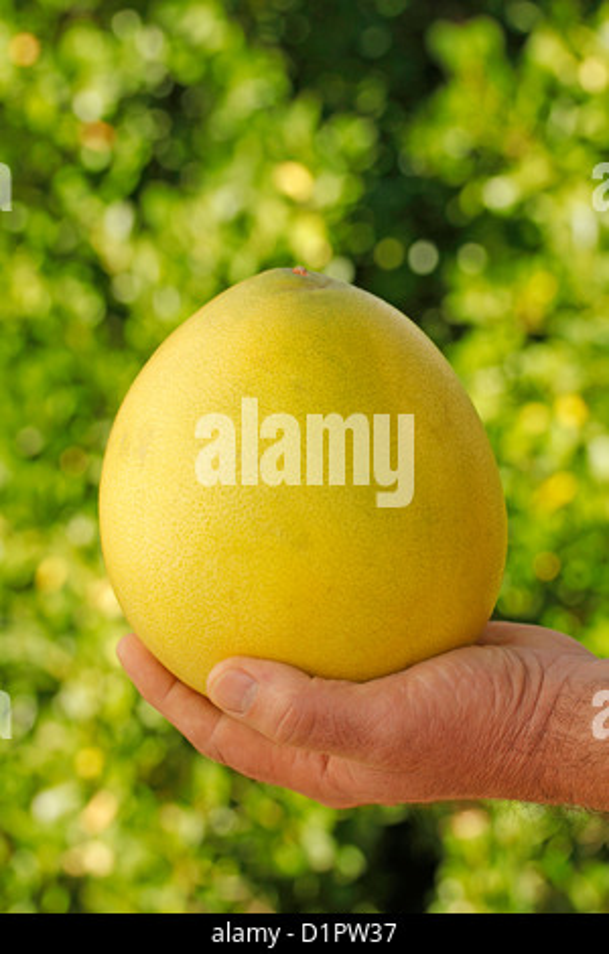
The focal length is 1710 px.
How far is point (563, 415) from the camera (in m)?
0.958
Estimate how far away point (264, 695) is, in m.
0.661
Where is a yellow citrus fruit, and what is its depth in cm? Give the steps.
Pixel: (299, 488)
Opposite edges: (157, 354), (465, 642)
Size in the image = √((465 − 157)² + (642 − 354)²) = 422 px
Actual size ≈ 16.3 cm
Depth = focal length × actual size ÷ size in the image = 1710 × 16.3 ÷ 422 = 66.0 cm
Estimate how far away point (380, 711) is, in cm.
68.0
